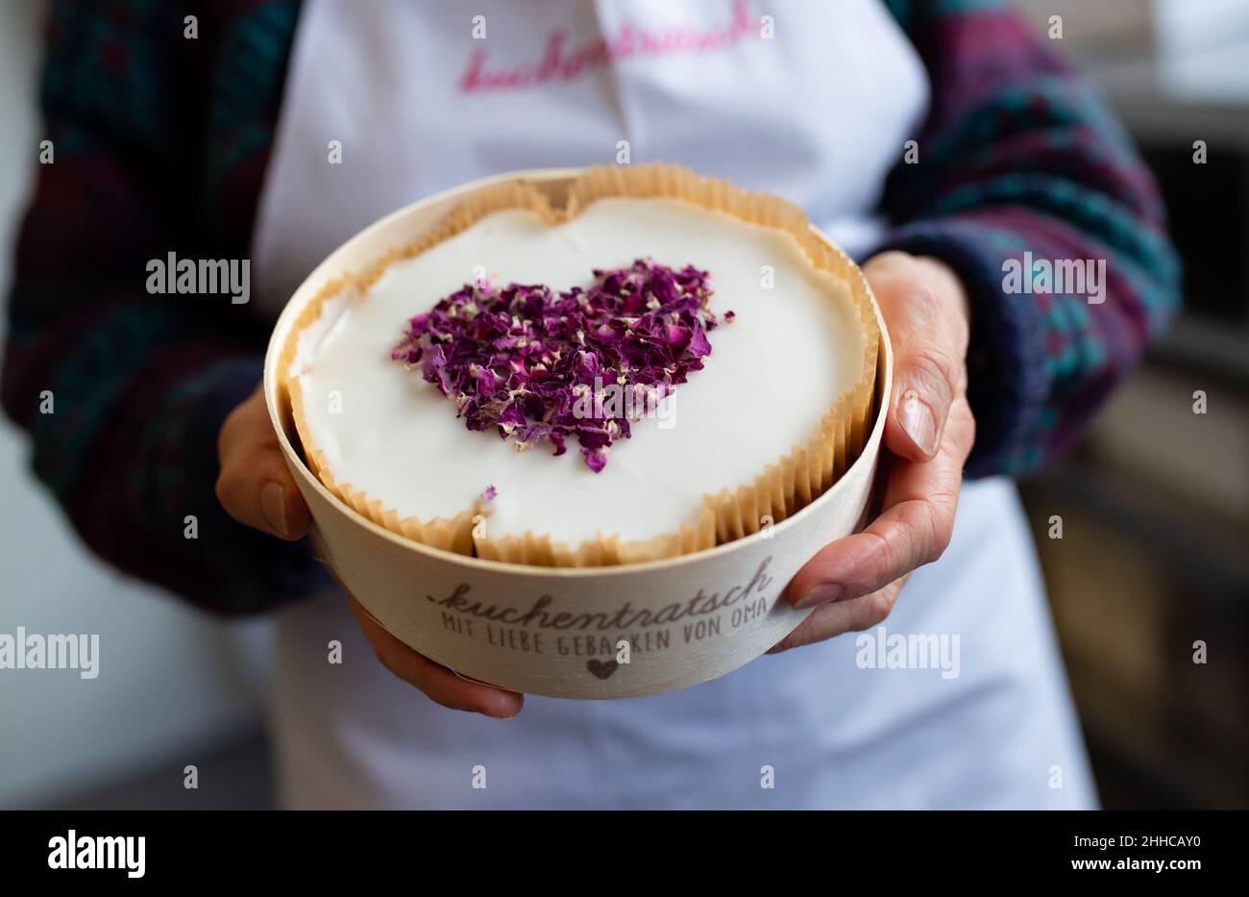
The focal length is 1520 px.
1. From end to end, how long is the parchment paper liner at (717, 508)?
17.4 cm
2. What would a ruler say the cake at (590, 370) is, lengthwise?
18.4 cm
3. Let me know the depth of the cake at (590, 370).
46.9 cm
